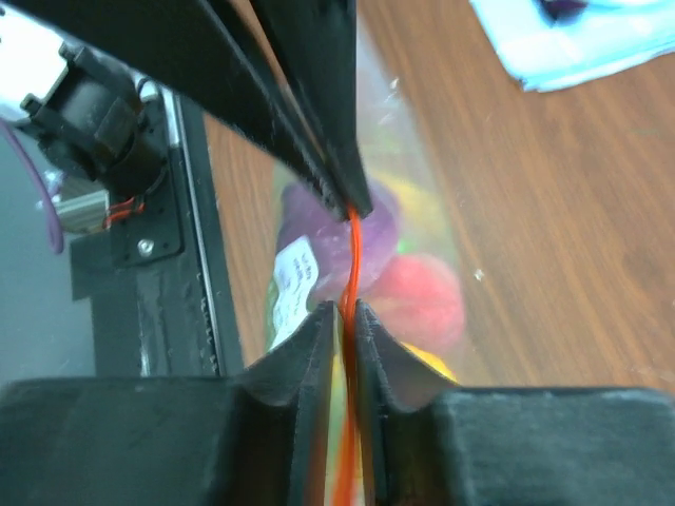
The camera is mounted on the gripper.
Am I right that the spot at pixel (650,369) is closer to the camera than the spot at pixel (312,333), or not?
=> No
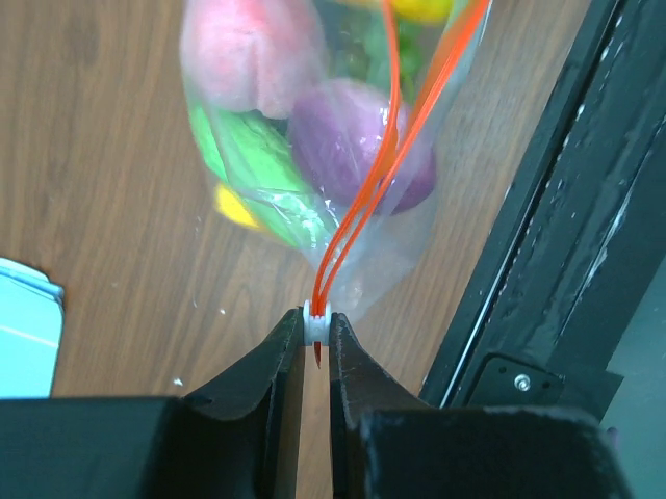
Am I right that the spot at pixel (247,367) is closer to the camera than the spot at pixel (226,219), or not?
=> Yes
